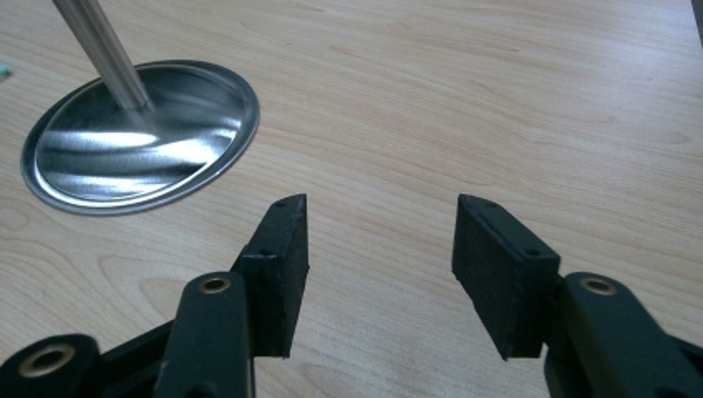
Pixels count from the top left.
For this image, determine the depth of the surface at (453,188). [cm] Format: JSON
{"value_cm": 20.4}
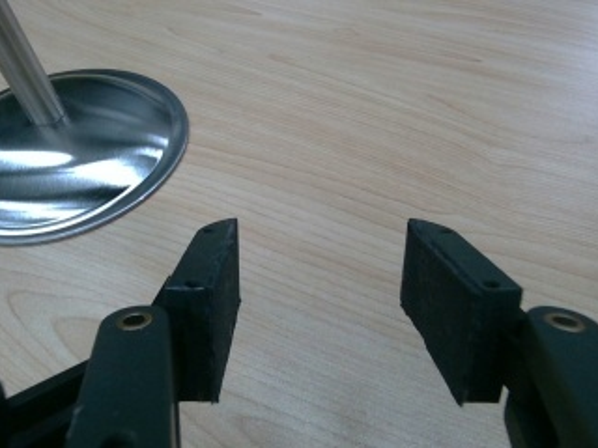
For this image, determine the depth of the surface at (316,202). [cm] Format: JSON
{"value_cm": 20.9}
